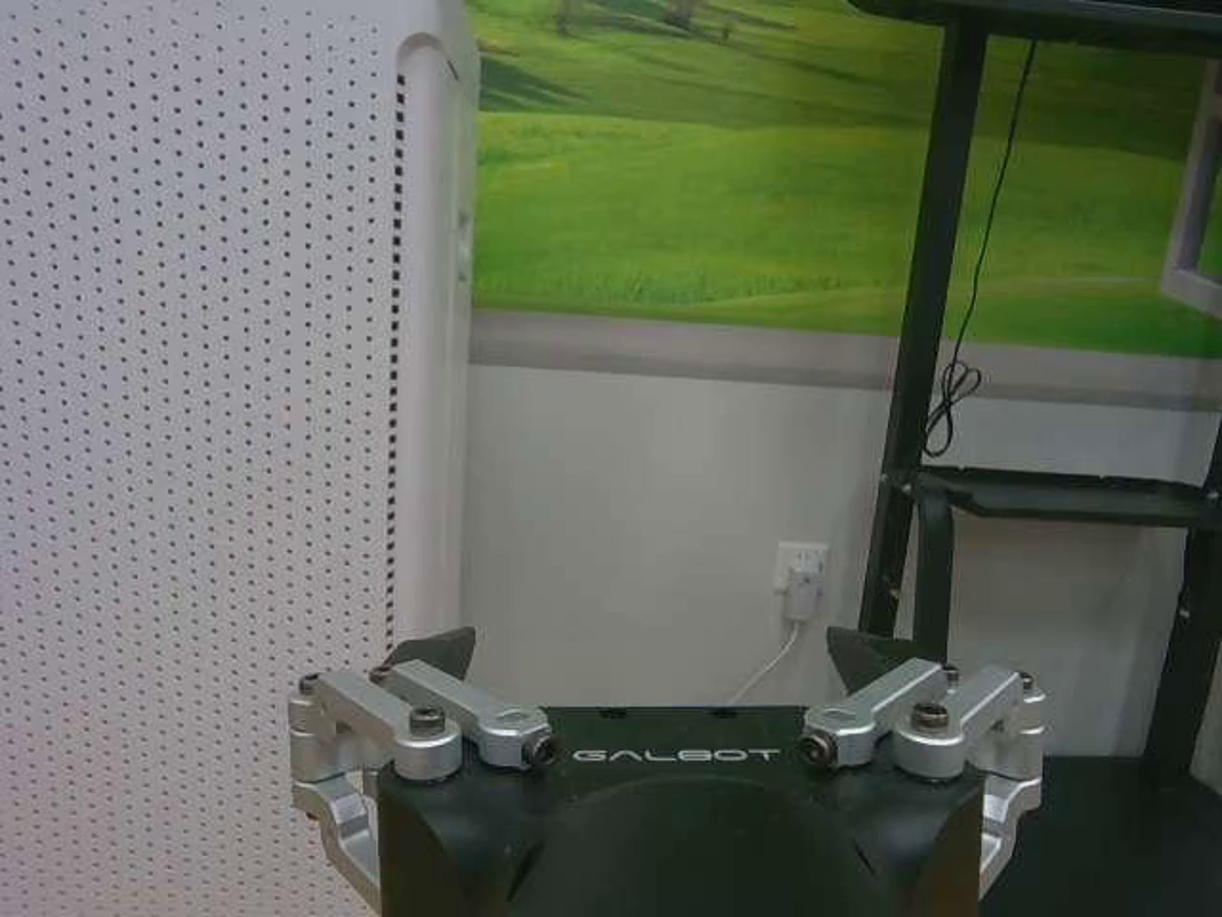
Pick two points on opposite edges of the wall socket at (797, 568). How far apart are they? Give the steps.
Actual size ≈ 8.1 cm
Edge pixels: (776, 568), (825, 568)
Apparent size = 825 - 776 = 49 px
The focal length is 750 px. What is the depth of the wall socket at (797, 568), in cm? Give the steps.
Distance from the camera = focal length · actual size / apparent size = 750 · 8.1 / 49 = 124.0 cm
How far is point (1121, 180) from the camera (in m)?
1.137
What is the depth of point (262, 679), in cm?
69.6
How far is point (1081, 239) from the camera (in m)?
1.153
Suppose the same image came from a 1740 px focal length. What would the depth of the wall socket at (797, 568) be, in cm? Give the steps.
Distance from the camera = focal length · actual size / apparent size = 1740 · 8.1 / 49 = 287.6 cm
